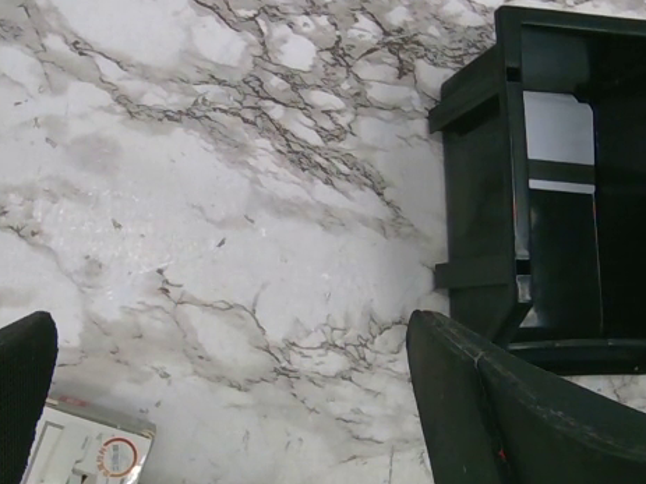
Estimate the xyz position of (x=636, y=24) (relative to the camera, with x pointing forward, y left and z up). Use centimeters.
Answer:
(31.5, -15.4, 10.7)

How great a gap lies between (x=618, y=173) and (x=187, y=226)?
0.825ft

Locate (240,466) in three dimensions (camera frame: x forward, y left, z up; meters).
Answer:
(0.309, 0.043, -0.117)

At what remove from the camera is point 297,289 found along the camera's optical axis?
32.9 centimetres

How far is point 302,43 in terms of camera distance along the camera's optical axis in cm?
34.6

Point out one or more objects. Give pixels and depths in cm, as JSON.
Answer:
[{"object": "three-compartment tray", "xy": [480, 186], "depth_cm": 31.2}]

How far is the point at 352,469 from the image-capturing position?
0.326 m

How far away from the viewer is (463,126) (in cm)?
33.3

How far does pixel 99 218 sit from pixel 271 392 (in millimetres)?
128

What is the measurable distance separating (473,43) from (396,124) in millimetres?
74

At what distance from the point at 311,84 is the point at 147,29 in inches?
3.75

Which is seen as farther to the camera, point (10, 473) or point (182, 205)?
point (182, 205)

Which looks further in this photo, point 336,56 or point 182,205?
point 336,56

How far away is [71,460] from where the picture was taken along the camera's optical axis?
25.4cm

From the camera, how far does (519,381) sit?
100mm

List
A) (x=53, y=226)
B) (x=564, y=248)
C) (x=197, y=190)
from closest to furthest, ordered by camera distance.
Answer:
(x=53, y=226)
(x=197, y=190)
(x=564, y=248)

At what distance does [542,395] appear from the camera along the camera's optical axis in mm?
94

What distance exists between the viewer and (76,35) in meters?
0.309
